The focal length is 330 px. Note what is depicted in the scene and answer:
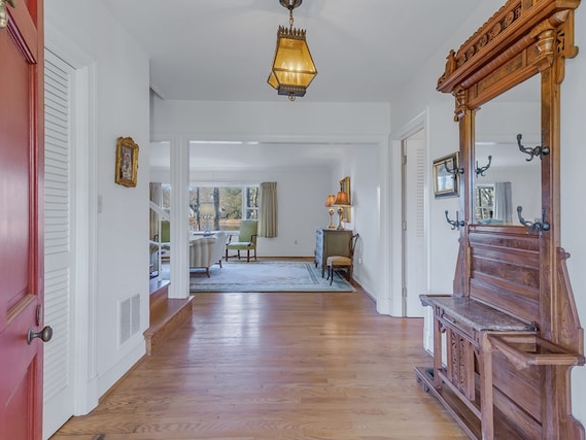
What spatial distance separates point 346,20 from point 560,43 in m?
1.27

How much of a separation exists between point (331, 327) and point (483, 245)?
1.88 m

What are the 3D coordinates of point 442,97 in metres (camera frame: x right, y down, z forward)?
(1.13, -0.92, 2.48)

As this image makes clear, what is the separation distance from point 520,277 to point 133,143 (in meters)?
2.43

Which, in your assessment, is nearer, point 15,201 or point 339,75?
point 15,201

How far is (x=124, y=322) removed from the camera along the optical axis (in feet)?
7.43

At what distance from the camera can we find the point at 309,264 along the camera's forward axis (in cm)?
723

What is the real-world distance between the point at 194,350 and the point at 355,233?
11.6 ft

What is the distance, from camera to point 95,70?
6.23 ft

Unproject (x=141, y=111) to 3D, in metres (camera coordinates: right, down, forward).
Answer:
(-1.16, -0.83, 2.52)

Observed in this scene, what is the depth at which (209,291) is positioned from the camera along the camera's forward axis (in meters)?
4.67

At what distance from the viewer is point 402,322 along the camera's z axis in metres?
3.44

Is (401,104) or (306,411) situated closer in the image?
(306,411)

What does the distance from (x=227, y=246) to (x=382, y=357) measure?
5308mm

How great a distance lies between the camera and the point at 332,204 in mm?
6581

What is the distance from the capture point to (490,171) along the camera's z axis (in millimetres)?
1724

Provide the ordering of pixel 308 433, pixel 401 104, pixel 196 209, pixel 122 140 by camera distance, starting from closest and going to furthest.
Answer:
pixel 308 433 < pixel 122 140 < pixel 401 104 < pixel 196 209

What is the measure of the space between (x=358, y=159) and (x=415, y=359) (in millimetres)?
3367

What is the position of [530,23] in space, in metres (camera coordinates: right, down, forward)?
(0.96, -0.80, 1.33)

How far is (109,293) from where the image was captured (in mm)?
2086

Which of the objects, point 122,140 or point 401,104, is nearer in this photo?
point 122,140

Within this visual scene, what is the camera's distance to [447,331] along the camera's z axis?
6.03 feet

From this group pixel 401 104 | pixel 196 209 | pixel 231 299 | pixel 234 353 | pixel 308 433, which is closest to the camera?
pixel 308 433
